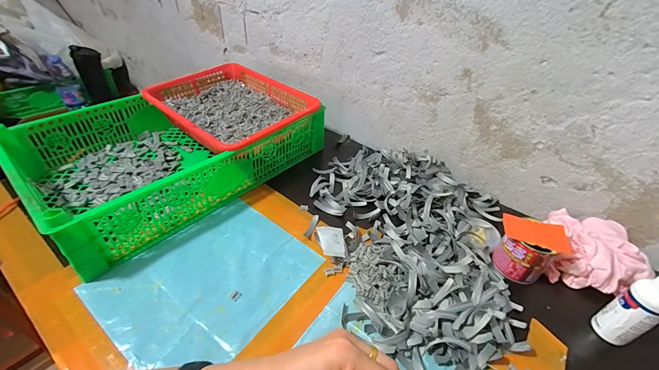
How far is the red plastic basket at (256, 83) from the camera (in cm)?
62.8
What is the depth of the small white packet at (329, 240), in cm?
45.7
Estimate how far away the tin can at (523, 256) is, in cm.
43.9
